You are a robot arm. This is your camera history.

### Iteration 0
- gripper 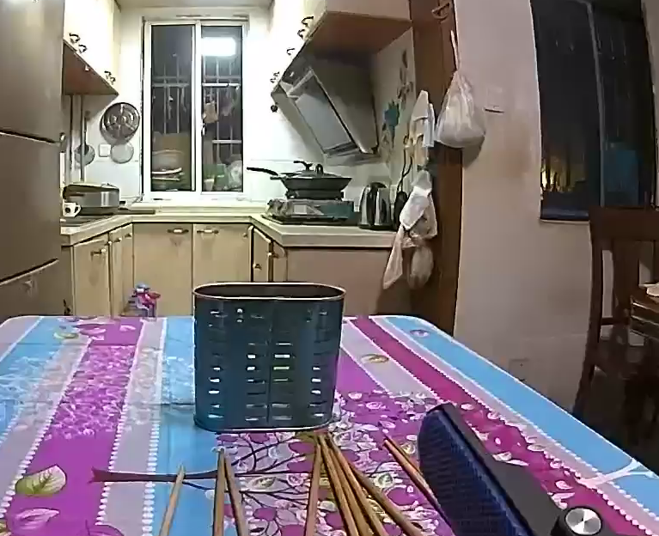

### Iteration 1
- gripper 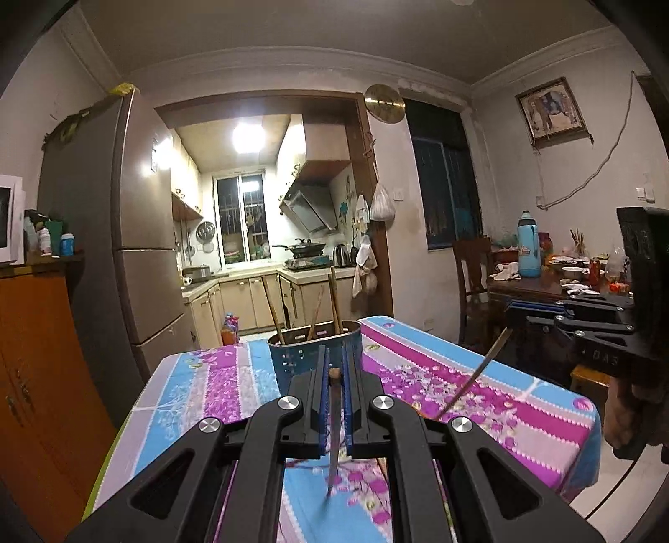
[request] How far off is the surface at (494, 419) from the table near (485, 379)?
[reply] 0.12m
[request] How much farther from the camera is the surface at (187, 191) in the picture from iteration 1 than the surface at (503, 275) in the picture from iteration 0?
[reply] 0.45m
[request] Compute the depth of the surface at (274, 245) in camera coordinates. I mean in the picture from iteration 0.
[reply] 2.19m
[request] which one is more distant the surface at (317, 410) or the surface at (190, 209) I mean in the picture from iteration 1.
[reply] The surface at (190, 209)
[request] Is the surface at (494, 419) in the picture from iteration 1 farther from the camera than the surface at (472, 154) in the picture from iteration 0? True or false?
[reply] False
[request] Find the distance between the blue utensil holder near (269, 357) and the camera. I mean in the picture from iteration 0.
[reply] 0.51m
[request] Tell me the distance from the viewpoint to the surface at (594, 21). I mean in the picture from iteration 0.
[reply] 1.97m
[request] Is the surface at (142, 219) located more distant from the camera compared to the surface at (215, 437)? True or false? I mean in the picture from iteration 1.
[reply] True
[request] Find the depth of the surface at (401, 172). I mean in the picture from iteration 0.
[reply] 2.26m
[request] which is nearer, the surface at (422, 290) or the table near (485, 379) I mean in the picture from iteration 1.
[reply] The table near (485, 379)
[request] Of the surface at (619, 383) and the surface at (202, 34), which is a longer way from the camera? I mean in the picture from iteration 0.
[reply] The surface at (202, 34)
